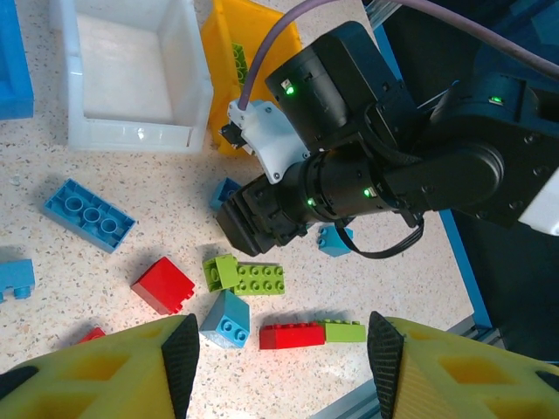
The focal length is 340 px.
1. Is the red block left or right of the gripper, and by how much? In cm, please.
10.4 cm to the left
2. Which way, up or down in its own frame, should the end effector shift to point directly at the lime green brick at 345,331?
down
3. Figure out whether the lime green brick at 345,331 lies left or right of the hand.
right
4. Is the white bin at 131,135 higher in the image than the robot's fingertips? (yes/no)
yes
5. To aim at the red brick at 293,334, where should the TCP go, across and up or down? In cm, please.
0.9 cm to the right, 20.0 cm down
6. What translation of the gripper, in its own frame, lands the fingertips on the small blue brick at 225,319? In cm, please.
5.2 cm to the left, 15.3 cm down, 15.8 cm forward
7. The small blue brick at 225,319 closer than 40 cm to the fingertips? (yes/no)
yes
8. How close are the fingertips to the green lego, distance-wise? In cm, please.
27.5 cm
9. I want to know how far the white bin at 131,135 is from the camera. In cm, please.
30.4 cm
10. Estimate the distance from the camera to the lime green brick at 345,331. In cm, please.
38.8 cm
